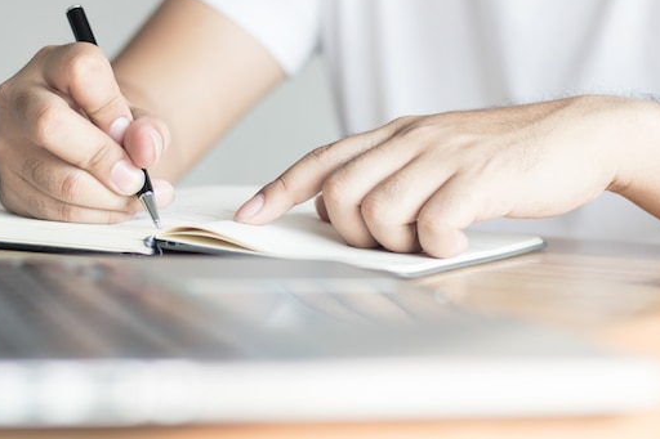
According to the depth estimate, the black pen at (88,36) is 0.814 metres from the camera.
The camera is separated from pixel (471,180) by 0.655 metres.
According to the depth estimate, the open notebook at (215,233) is 0.656 metres from the camera.
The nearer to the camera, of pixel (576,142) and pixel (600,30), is pixel (576,142).
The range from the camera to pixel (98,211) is 0.743 metres.
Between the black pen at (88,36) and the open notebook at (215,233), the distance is 0.197 metres.
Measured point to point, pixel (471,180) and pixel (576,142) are 0.063 metres apart.
